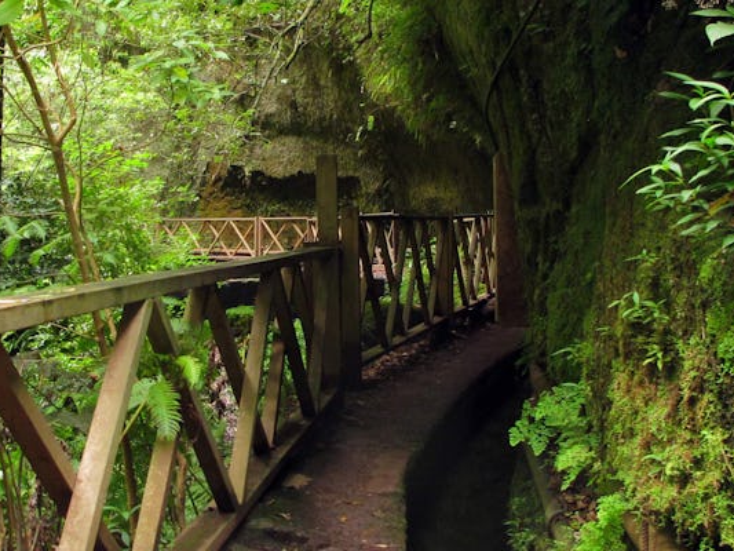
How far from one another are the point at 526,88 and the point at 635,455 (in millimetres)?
3283

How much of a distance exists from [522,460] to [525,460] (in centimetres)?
8

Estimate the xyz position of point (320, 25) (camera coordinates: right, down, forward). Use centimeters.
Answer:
(-61, -318, 958)

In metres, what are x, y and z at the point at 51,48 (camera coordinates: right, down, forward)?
(-1.35, -0.97, 3.10)

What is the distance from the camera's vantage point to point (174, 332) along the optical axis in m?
2.71

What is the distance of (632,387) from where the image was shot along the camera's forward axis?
10.3ft

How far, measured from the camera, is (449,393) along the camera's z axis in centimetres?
587

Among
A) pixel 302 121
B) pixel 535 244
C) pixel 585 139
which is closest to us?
pixel 585 139

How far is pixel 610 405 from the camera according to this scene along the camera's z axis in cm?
349

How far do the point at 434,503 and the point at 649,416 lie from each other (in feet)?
6.49

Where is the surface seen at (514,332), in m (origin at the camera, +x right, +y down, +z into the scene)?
(1.58, 0.62, 8.45)

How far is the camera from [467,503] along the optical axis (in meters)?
4.66

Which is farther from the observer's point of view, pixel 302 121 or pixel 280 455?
pixel 302 121

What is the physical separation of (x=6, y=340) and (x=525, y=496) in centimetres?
334

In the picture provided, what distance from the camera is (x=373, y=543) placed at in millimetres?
3326

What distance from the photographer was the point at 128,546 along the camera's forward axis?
3.30 m

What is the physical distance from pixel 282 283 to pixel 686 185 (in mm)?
2158

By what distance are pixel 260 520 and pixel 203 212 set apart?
18275mm

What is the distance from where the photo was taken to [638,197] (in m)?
3.44

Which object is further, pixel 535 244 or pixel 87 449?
pixel 535 244

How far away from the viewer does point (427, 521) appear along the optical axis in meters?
4.28

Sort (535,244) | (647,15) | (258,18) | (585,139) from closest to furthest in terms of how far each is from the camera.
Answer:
(647,15), (585,139), (535,244), (258,18)

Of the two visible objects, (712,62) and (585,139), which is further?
(585,139)
